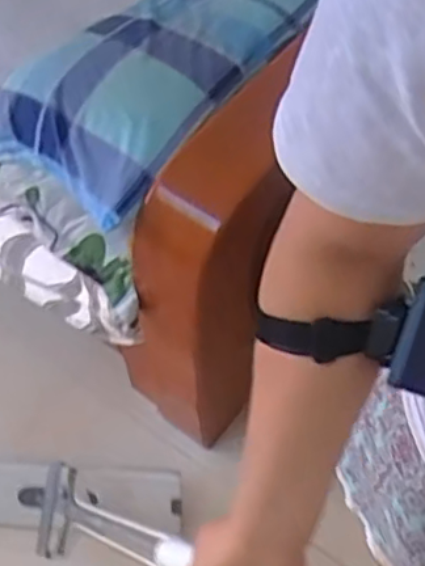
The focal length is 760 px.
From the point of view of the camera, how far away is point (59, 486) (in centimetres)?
117.7

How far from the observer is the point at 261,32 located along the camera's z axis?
1.129 meters

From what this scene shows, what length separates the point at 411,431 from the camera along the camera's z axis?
589 mm

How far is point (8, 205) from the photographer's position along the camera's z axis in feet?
3.650

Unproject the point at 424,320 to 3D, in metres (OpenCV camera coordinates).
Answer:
(0.126, 0.022, 0.457)

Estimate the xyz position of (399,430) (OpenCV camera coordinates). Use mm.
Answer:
(149, 118, 615)

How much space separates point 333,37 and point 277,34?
2.901 ft

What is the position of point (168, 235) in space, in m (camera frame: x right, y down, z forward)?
(-0.056, -0.060, 0.948)

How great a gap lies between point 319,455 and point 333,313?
4.05 inches

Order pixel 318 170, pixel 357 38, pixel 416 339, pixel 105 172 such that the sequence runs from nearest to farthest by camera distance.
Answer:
pixel 357 38, pixel 318 170, pixel 416 339, pixel 105 172

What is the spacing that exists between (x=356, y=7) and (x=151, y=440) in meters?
1.404

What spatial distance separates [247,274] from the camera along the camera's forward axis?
3.464 ft

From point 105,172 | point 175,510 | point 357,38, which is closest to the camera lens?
point 357,38

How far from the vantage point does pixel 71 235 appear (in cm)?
108.4

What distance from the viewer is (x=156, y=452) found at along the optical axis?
159.6cm

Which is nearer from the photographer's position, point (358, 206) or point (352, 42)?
point (352, 42)

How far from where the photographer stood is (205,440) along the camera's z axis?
136.2 cm

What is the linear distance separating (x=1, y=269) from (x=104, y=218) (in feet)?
1.541

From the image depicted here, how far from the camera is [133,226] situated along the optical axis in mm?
1011

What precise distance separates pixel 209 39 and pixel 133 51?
0.376ft

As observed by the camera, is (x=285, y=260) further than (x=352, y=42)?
Yes

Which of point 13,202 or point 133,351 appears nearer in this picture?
point 13,202

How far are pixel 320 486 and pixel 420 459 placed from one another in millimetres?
119
